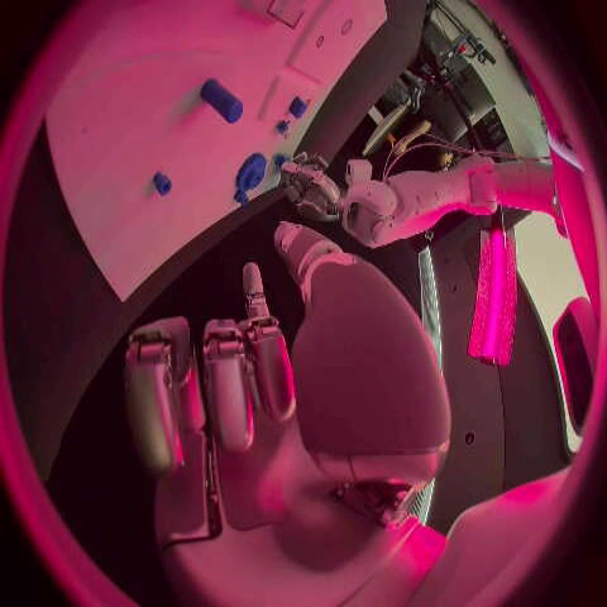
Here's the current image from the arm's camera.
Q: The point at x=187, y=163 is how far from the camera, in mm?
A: 129
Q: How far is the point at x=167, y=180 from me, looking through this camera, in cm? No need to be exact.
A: 10
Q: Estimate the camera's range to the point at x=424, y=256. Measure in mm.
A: 2141
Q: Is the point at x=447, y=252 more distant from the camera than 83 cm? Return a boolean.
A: true
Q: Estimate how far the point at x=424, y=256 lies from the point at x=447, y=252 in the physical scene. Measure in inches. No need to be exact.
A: 15
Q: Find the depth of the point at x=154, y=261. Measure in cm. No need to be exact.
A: 18
